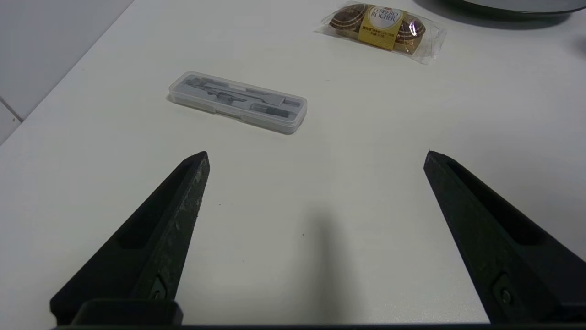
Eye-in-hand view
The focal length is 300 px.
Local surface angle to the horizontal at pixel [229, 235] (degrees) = 0 degrees
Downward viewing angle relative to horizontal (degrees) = 51 degrees
